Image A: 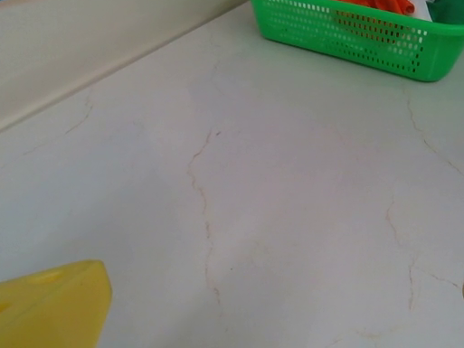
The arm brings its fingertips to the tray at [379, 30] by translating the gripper 124 mm to the right, 8 mm up and 407 mm forward.
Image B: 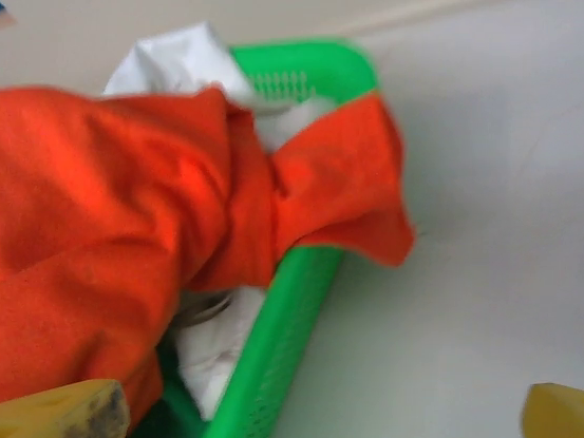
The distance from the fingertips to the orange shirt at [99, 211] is 119 mm.
